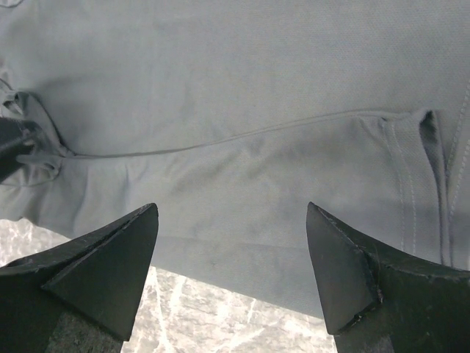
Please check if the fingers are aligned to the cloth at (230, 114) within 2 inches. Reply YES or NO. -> YES
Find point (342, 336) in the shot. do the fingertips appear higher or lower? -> higher
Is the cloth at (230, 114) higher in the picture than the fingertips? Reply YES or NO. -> YES
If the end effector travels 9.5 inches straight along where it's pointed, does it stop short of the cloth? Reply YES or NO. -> NO
